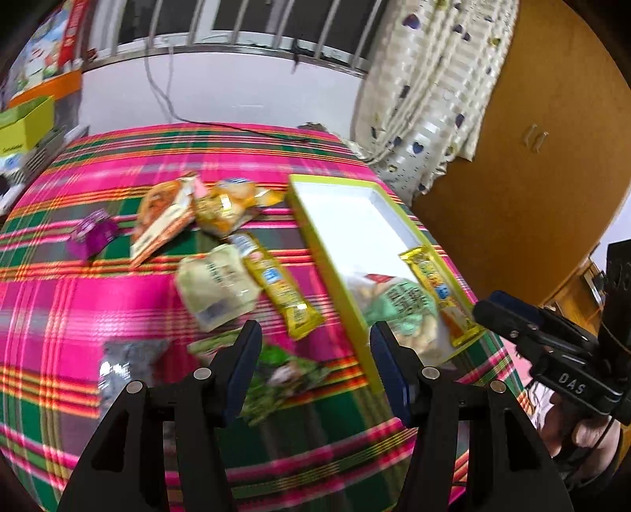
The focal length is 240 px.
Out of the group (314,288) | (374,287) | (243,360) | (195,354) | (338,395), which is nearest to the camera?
(243,360)

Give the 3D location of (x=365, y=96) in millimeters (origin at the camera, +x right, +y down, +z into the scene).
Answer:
(180, -585, 684)

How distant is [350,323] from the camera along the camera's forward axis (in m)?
0.204

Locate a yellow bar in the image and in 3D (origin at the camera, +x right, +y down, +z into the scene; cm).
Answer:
[438, 287], at (14.4, 2.6, 25.4)

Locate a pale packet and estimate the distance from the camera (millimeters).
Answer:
(215,284), 188 millimeters

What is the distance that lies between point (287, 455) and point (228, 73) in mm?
885

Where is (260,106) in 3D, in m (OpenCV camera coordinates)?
(-0.179, -0.530, 0.671)

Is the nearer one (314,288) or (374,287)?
(374,287)

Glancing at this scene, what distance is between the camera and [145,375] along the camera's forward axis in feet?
0.396

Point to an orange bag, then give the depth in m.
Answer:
(231, 203), 0.210 m

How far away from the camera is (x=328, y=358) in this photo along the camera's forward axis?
0.193 metres

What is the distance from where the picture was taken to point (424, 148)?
80.7cm

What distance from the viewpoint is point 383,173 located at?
0.926 m

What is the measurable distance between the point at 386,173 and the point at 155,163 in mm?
853

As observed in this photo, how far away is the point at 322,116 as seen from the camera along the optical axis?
759 mm

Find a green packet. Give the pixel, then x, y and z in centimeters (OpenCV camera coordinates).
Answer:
[284, 373], at (-1.9, 6.9, 14.2)

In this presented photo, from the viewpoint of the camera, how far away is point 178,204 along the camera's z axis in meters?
0.182

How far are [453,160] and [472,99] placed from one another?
30.6 centimetres

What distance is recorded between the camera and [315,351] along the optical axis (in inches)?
7.64

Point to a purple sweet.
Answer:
(91, 232)

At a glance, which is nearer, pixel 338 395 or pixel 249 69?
pixel 338 395

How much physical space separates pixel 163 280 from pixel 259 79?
733 millimetres
